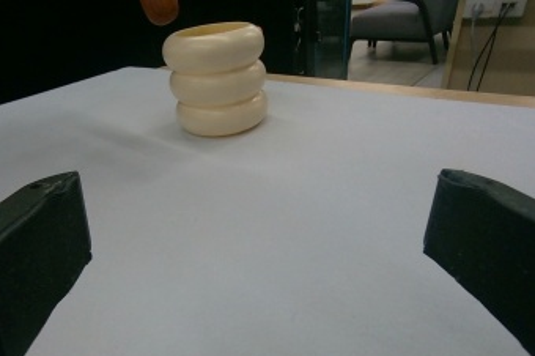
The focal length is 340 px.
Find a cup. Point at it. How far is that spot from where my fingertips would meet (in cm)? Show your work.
Where the fingertips would meet: at (259, 208), depth ≈ 11.2 cm
Cup: at (216, 76), depth ≈ 32.6 cm
Forward = object depth − fingertip depth = 32.6 − 11.2 = 21.4 cm
Right of the fingertips ≈ -2.4 cm
Down from the fingertips ≈ -11.4 cm
Distance = √(forward² + right² + down²) = √(21.4² + (-2.4)² + (-11.4)²) = 24.4 cm
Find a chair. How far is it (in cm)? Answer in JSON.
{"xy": [403, 19], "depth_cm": 298.4}
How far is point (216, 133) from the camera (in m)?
0.35
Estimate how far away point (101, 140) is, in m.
0.39
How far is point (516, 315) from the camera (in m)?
0.07
